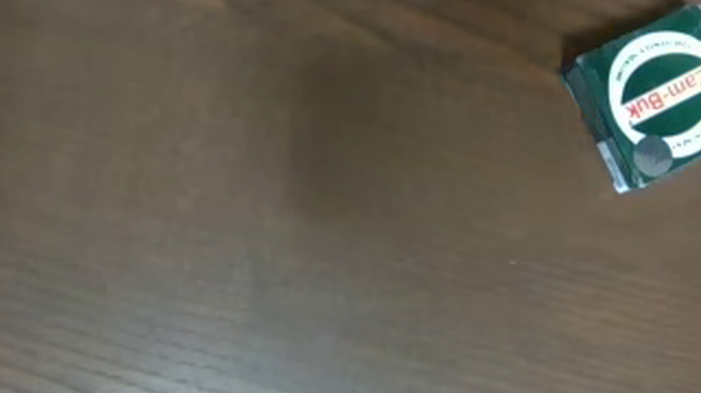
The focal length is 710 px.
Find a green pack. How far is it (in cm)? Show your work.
Pixel: (656, 90)
Opposite edges: (630, 35), (690, 161)
Span in the image = √((690 - 630)² + (161 - 35)²) = 140 px
Real span ≈ 6.0 cm
Depth = focal length × real span / span in the image = 710 × 6.0 / 140 = 30.4 cm
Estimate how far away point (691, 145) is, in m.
0.306
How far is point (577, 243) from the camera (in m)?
0.322
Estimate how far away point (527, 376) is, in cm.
31.6
